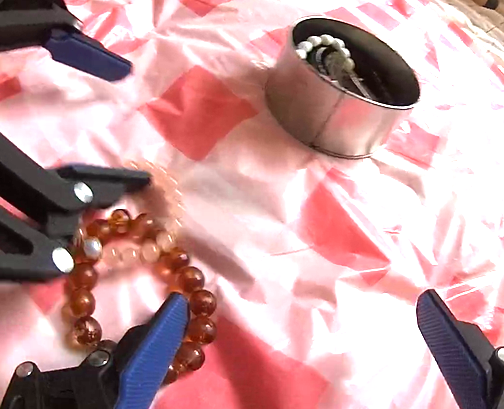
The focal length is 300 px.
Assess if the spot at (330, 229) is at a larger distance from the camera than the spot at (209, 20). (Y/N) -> N.
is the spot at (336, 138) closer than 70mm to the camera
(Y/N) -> N.
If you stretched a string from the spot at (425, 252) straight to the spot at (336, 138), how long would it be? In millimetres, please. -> 89mm.
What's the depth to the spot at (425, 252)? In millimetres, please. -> 157mm.
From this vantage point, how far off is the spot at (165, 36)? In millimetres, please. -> 202mm.
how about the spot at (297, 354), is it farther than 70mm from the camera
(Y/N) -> Y.
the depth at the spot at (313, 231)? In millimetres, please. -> 147mm.
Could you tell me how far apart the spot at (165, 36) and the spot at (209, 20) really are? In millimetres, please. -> 39mm.
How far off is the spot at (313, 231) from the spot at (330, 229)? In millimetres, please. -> 10mm.
